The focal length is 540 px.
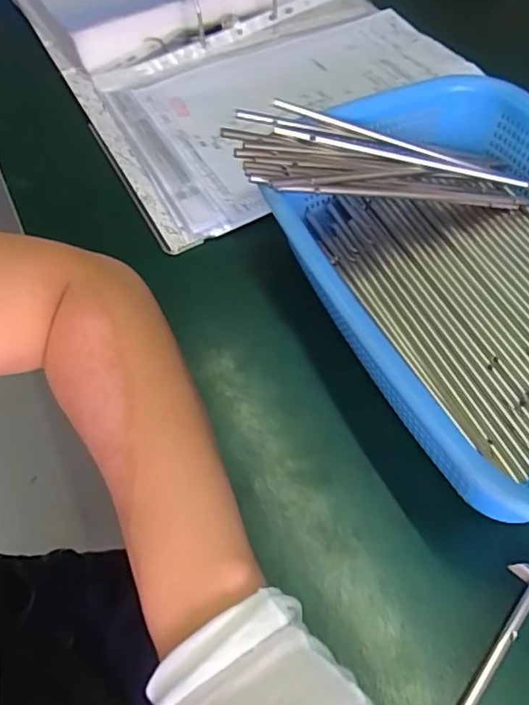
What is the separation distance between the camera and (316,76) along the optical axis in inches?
19.63

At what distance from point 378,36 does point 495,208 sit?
0.26 meters

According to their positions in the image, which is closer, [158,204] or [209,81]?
[158,204]

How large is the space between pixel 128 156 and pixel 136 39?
139 millimetres

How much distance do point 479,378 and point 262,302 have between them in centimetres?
14.8

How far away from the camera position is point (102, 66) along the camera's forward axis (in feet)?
1.61

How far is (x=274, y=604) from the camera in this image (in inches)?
9.01

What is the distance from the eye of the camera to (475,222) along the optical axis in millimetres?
376

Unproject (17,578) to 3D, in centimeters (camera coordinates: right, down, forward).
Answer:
(-17.9, 16.2, 43.1)

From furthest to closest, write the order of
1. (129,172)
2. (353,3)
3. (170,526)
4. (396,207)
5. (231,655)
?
1. (353,3)
2. (129,172)
3. (396,207)
4. (170,526)
5. (231,655)

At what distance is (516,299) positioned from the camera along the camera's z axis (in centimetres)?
33.8

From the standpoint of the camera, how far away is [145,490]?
0.25m

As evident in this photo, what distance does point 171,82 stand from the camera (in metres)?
0.49

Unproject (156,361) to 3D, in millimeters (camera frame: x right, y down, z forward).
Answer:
(-54, 3, 280)

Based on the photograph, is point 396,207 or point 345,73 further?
point 345,73

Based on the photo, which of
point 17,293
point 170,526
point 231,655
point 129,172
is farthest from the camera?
point 129,172

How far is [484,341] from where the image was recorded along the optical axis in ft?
1.05

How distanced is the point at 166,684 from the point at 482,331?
0.24 m

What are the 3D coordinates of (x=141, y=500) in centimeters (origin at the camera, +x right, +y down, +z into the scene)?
(-5.4, 6.4, 25.3)

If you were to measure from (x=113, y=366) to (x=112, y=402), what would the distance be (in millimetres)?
17

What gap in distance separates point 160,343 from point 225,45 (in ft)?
1.20

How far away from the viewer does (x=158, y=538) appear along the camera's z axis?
0.25m

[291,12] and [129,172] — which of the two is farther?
[291,12]
